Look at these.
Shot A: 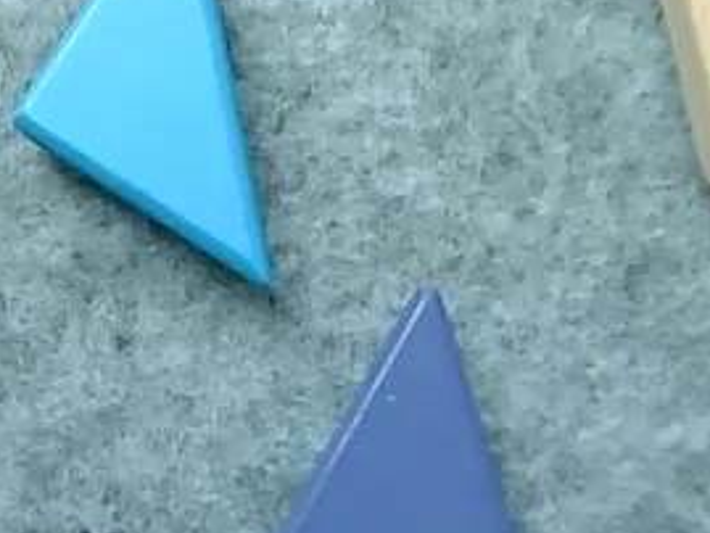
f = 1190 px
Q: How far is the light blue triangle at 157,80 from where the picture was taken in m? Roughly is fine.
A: 0.13 m
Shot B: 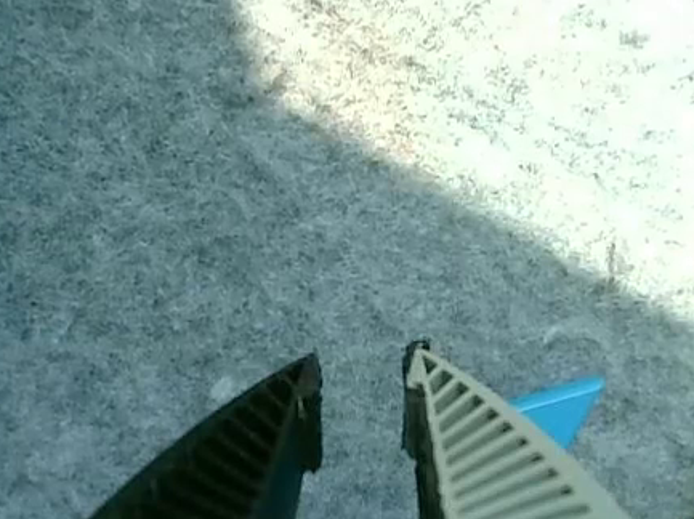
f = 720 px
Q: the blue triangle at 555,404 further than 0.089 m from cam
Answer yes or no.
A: yes
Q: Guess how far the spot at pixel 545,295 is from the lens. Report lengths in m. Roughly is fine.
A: 0.18 m
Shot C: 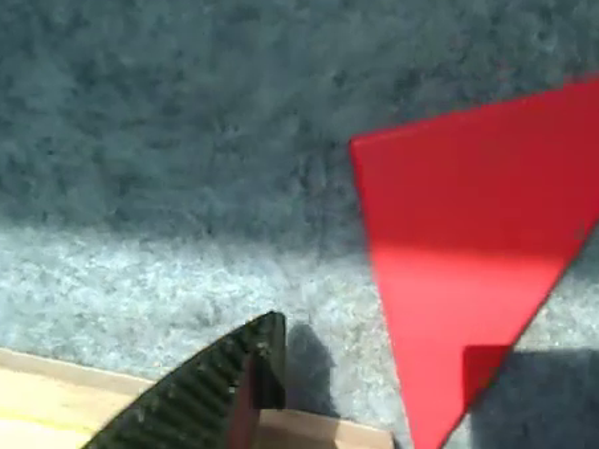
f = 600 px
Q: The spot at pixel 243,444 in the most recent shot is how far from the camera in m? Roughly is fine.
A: 0.10 m
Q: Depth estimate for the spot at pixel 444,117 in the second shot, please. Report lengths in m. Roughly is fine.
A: 0.18 m
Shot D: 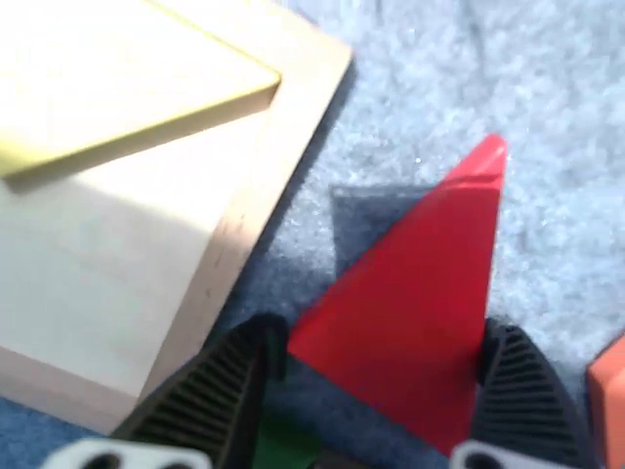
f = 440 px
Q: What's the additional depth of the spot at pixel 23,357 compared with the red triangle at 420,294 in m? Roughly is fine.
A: 0.02 m
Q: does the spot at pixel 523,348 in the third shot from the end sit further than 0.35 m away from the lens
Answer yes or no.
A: no
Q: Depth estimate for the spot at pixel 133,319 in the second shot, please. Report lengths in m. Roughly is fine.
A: 0.17 m
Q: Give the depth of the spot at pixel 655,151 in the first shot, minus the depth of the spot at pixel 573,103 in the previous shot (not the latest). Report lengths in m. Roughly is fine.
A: 0.02 m
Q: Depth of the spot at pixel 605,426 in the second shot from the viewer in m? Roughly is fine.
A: 0.18 m
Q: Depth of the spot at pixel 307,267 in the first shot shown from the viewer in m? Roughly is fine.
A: 0.13 m
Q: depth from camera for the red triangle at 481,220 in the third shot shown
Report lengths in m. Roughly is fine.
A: 0.12 m
